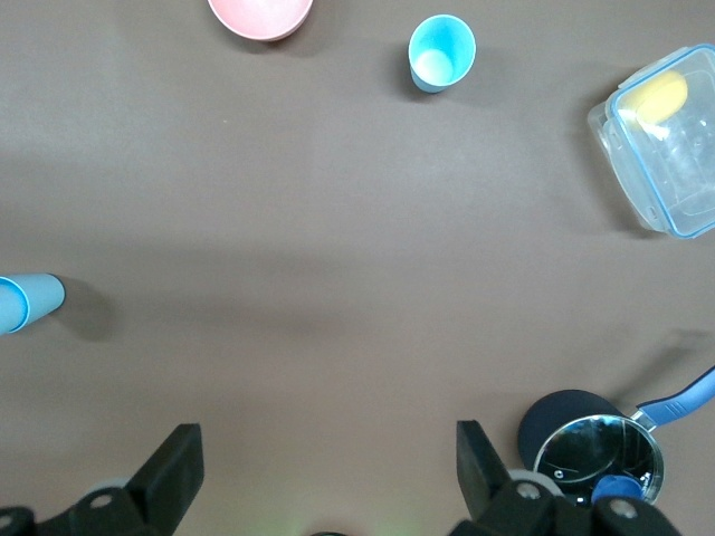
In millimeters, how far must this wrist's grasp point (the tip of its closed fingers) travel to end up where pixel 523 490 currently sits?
78

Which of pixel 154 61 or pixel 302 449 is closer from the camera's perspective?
pixel 154 61

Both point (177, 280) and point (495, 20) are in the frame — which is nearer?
point (495, 20)

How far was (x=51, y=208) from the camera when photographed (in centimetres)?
61.9

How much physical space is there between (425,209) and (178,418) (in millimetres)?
492

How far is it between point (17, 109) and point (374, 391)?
646 millimetres

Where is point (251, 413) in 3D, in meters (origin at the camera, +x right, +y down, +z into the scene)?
(-0.166, 0.221, 0.662)

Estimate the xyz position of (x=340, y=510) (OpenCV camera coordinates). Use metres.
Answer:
(-0.032, 0.385, 0.686)

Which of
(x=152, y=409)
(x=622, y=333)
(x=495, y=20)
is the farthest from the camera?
(x=152, y=409)

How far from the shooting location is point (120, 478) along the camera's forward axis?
0.67 meters

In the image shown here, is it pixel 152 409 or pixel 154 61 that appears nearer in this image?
pixel 154 61

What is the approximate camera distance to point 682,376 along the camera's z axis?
2.056ft

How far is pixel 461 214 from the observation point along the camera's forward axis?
1.969 feet

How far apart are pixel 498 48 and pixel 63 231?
2.166 ft

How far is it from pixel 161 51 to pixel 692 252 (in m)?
0.78

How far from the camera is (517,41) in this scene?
21.99 inches

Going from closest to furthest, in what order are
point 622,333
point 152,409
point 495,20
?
point 495,20 → point 622,333 → point 152,409

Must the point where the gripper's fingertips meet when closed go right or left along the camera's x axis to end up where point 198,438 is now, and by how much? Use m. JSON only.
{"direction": "left", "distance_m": 0.046}

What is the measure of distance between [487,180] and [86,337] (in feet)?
2.08

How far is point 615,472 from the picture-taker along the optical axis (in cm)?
58.3

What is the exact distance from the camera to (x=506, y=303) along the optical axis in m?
0.62

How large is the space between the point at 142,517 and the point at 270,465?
62.5 cm

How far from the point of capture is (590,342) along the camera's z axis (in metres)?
0.62

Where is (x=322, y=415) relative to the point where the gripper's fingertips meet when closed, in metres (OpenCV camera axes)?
(-0.047, 0.163, 0.494)

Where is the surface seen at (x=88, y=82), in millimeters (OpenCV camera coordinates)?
(-373, -258, 588)

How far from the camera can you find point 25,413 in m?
0.68

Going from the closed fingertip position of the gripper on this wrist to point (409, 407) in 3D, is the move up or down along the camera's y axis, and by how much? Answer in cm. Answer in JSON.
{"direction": "down", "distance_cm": 14.7}
